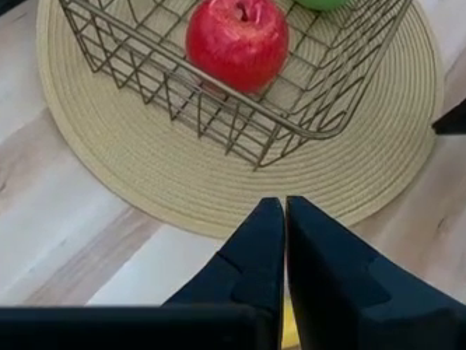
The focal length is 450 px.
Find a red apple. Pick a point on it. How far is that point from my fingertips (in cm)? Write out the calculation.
Where the fingertips would meet: at (282, 218), depth ~ 11.0 cm
Red apple: at (238, 34), depth ~ 32.4 cm
Ahead = object depth - fingertip depth = 32.4 - 11.0 = 21.4 cm
Right of the fingertips ~ -1.2 cm
Down from the fingertips ~ -9.4 cm
Distance = sqrt(ahead**2 + right**2 + down**2) = sqrt(21.4**2 + (-1.2)**2 + (-9.4)**2) = 23.4 cm
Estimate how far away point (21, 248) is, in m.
0.311
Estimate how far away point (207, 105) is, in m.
0.382
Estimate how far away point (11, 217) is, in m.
0.318
